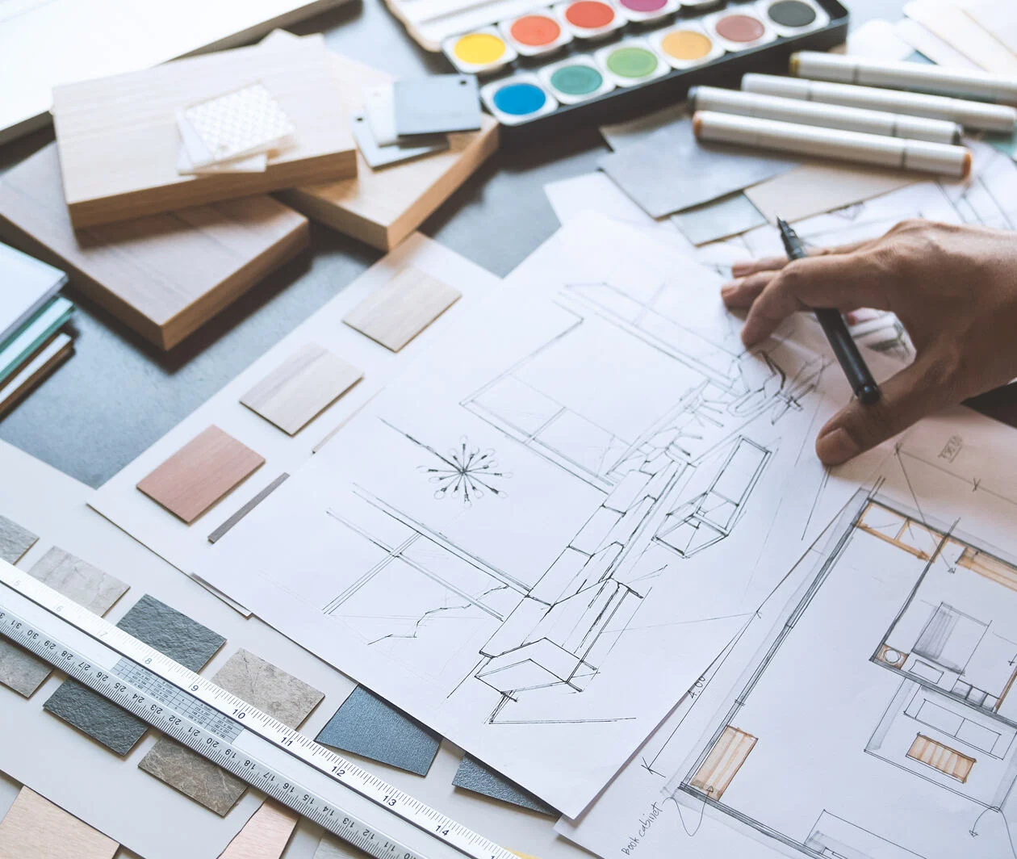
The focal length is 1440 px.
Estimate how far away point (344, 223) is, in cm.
83.0
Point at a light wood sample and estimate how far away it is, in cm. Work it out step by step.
Position in the image: (148, 137)
Opposite edges: (61, 158), (336, 101)
Span in pixels = √((336 - 61)² + (158 - 101)²) = 281 px
Real span ≈ 16.0 cm
Distance = focal length · real span / span in pixels = 1440 · 16.0 / 281 = 82.0 cm
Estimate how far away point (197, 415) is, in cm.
75.6
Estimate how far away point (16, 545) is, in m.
0.701
